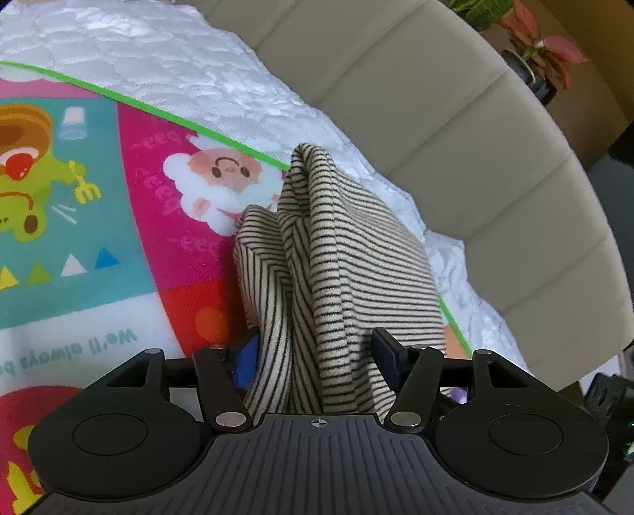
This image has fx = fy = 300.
Input: Please report the distance between the lens and the point at (470, 285). [centimeters] Answer in a sentence.
Output: I'd estimate 51.3 centimetres.
Input: From where this photo was taken, how far away is the colourful cartoon mat seen at (79, 222) in centimeters? Tell me briefly.
Output: About 13.5 centimetres from the camera.
Input: please estimate depth for the point at (227, 395)
[centimeters] Answer in a sentence.
Output: It's 6.9 centimetres away.
Input: What distance separates the point at (121, 298) from the camera in centimeters? Answer in a sentence.
Output: The depth is 13.5 centimetres.
Input: What's the distance from my viewpoint to the point at (498, 115) in centimeters? Tell me briefly.
Output: Looks like 37.9 centimetres.
Input: Find the distance between the point at (555, 269) and the camera. [centimeters] Answer in a sentence.
Output: It's roughly 43.2 centimetres from the lens.
Input: distance camera the point at (348, 121)
[centimeters] Tell me briefly.
Output: Estimated at 48.0 centimetres.
